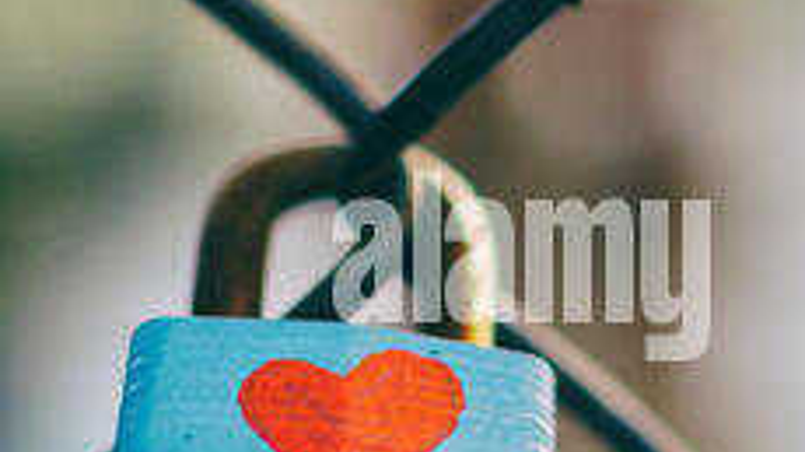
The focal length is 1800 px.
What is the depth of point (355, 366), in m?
0.158
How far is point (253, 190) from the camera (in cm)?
18.0
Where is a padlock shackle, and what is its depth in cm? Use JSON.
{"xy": [302, 187], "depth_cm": 18.2}
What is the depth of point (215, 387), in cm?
15.7
